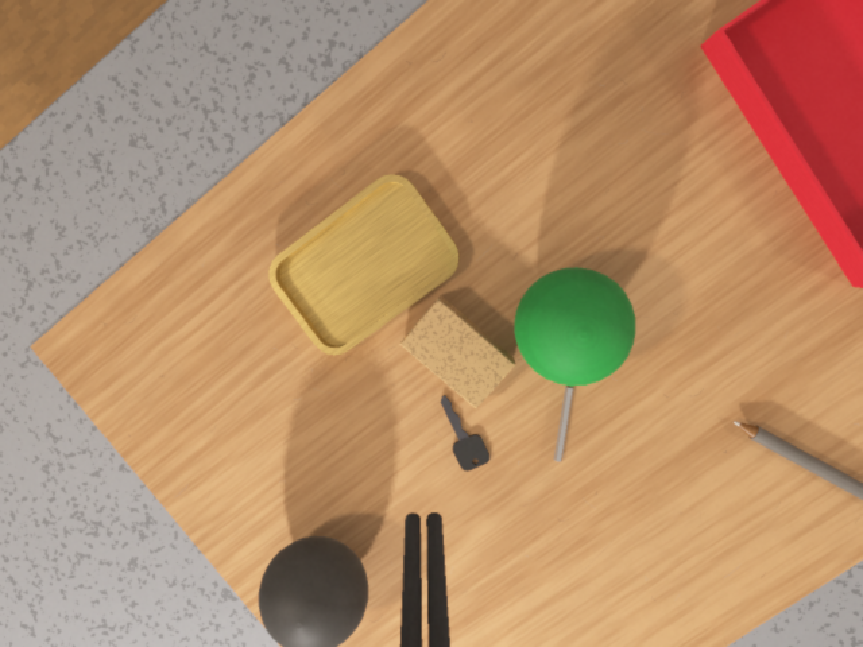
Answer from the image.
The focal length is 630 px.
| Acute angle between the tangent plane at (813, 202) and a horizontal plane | 90° |
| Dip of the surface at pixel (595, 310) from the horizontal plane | 25° |
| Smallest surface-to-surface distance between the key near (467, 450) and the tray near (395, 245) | 58 millimeters |
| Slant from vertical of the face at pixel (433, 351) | 90° |
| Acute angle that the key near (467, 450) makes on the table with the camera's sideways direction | 64° |
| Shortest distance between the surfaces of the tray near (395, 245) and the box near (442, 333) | 6 millimeters |
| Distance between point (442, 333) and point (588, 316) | 89 millimeters |
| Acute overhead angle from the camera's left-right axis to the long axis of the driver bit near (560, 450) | 83° |
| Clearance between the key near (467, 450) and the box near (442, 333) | 11 millimeters |
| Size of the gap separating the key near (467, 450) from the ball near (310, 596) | 84 millimeters |
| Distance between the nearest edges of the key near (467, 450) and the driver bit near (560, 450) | 40 millimeters |
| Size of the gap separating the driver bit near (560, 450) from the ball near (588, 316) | 17 millimeters |
